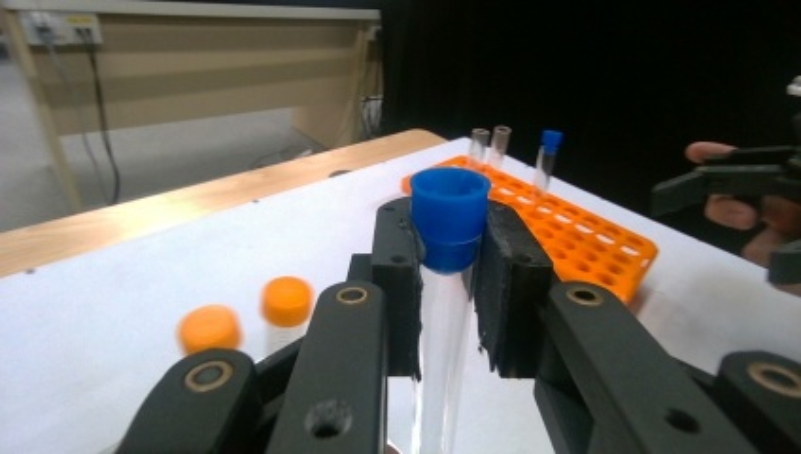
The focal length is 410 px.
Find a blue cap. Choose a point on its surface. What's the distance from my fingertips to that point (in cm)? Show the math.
Where the fingertips would meet: pixel (435, 254), depth ≈ 11.4 cm
Blue cap: pixel (452, 224), depth ≈ 9.4 cm
Ahead = object depth − fingertip depth = 9.4 − 11.4 = -2.0 cm
Right of the fingertips ≈ 0.2 cm
Down from the fingertips ≈ -0.8 cm
Distance = √(ahead² + right² + down²) = √((-2.0)² + 0.2² + (-0.8)²) = 2.2 cm
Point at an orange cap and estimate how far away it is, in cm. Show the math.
Pixel: (288, 292)
Opposite edges: (287, 277), (287, 326)
Size in the image = 326 − 277 = 49 px
Physical size ≈ 2.1 cm
Depth = focal length × physical size / size in the image = 410 × 2.1 / 49 = 17.6 cm
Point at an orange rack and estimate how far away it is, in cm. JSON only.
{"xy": [605, 256], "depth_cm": 37.1}
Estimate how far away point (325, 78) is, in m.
1.793
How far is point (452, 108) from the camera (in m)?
1.477
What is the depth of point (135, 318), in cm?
30.2
